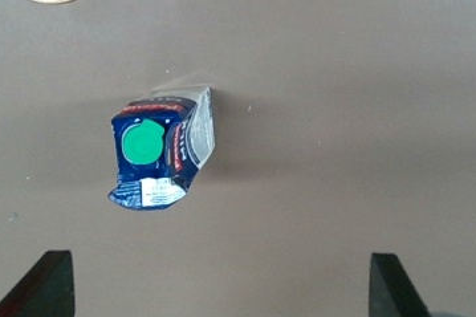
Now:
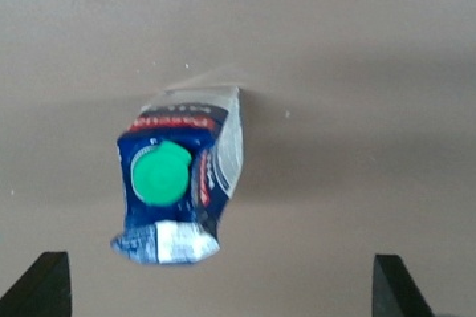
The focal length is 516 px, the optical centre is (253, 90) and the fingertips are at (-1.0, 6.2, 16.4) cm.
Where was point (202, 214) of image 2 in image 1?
[175, 174]
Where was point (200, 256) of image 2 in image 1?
[172, 201]
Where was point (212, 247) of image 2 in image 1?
[181, 194]
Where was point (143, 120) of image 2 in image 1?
[130, 106]
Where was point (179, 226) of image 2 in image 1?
[157, 181]
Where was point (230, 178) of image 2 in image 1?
[201, 156]
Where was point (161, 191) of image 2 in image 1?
[143, 155]
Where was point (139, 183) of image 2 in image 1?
[127, 150]
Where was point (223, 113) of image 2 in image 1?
[191, 103]
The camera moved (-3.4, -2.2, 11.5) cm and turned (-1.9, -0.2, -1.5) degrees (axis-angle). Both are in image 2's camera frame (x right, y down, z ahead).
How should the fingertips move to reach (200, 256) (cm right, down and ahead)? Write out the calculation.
Same point in image 1: (172, 201)
Lens distortion: small
With the camera's turn undone = (172, 201) rotated by (1.9, 0.2, 1.5) degrees = (172, 181)
Shift in y = 181 − 256 = -75 px
Pixels from centre = 181 − 90 = 91 px
Depth = (focal length × move down − pixels from centre × move ahead) ÷ shift = (516 × (-2.2) − 91 × 11.5) ÷ (-75) = (-1135.2 − 1046.5) ÷ (-75) = -2181.7 ÷ (-75) = 29.1 cm
Right of the camera = (x − centre x) × depth ÷ focal length = (200 − 253) × 29.1 ÷ 516 = -3.0 cm
Down from the camera = (y − centre y) × depth ÷ focal length = (256 − 90) × 29.1 ÷ 516 = 9.4 cm
From the fingertips = (right, down, depth) − fingertips = (-3.0, 9.4, 29.1) − (-1.0, 6.2, 16.4) = (-2.0, 3.2, 12.7) cm
Between the fingers? no
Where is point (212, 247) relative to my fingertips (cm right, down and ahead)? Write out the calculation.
Same point in image 1: (181, 194)
Lens distortion: small
With the camera's turn undone = (181, 194) rotated by (1.9, 0.2, 1.5) degrees = (181, 174)
Shift in y = 174 − 247 = -73 px
Pixels from centre = 174 − 90 = 84 px
Depth = (focal length × move down − pixels from centre × move ahead) ÷ shift = (516 × (-2.2) − 84 × 11.5) ÷ (-73) = (-1135.2 − 966) ÷ (-73) = -2101.2 ÷ (-73) = 28.8 cm
Right of the camera = (x − centre x) × depth ÷ focal length = (212 − 253) × 28.8 ÷ 516 = -2.3 cm
Down from the camera = (y − centre y) × depth ÷ focal length = (247 − 90) × 28.8 ÷ 516 = 8.8 cm
From the fingertips = (right, down, depth) − fingertips = (-2.3, 8.8, 28.8) − (-1.0, 6.2, 16.4) = (-1.3, 2.6, 12.4) cm
Between the fingers? no
